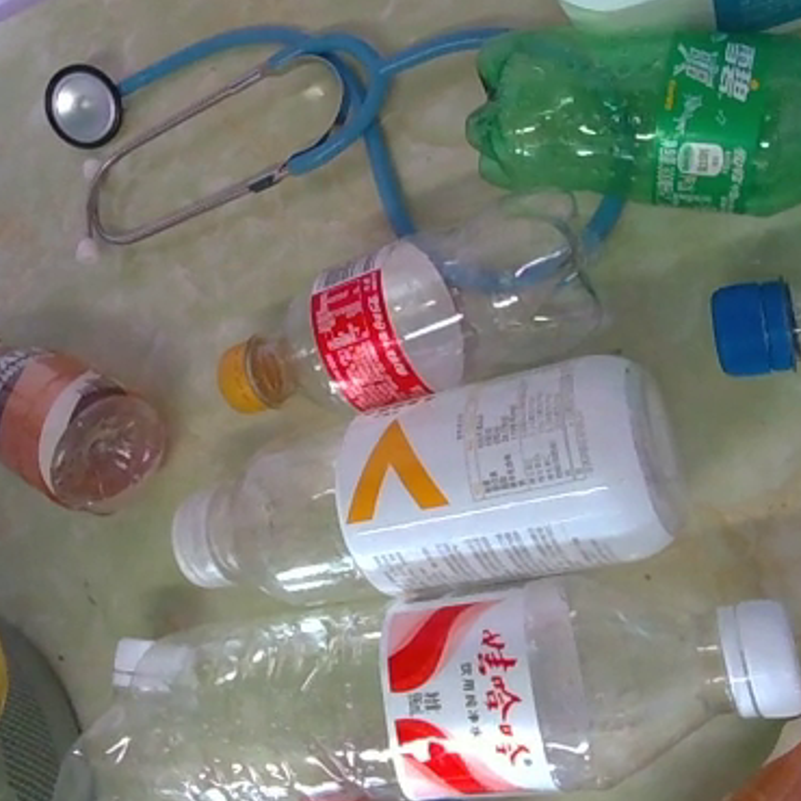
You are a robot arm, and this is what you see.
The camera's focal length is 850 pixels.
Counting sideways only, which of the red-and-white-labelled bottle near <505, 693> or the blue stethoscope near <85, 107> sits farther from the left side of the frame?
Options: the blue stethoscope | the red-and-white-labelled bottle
the red-and-white-labelled bottle
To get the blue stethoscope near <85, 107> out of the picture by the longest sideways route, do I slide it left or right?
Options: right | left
right
